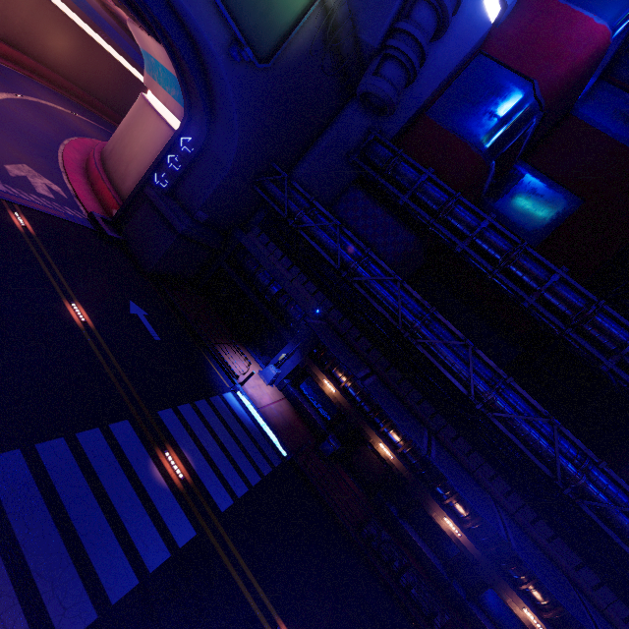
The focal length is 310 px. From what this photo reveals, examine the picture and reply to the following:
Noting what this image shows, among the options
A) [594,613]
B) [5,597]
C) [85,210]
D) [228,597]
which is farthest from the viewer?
[85,210]

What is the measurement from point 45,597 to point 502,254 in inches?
925

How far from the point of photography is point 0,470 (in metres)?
7.69

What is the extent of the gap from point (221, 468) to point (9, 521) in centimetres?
662

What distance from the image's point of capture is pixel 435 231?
21469mm

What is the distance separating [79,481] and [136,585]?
311 cm

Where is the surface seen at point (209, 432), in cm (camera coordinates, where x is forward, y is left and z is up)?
(1377, 458, -518)

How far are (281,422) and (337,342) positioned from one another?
578 centimetres

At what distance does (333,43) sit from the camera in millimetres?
17797

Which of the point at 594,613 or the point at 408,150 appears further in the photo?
the point at 408,150

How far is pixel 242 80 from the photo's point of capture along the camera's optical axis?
51.8 feet

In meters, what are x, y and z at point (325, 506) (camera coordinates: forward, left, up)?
(15.71, -0.56, -9.60)

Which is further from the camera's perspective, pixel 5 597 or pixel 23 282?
pixel 23 282

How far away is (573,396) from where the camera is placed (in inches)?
1309

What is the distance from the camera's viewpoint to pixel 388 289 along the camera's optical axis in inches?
739

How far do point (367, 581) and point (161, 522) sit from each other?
9.86 m

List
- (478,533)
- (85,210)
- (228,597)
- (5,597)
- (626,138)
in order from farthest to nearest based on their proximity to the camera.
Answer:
(626,138)
(85,210)
(478,533)
(228,597)
(5,597)

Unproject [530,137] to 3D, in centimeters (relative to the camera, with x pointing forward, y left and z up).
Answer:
(2489, -1707, 1404)

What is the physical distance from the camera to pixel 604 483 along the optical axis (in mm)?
14852

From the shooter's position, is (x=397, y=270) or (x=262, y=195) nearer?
(x=262, y=195)

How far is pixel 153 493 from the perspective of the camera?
32.7 feet

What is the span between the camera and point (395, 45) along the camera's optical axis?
1714 cm

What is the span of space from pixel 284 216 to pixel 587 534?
76.2 feet
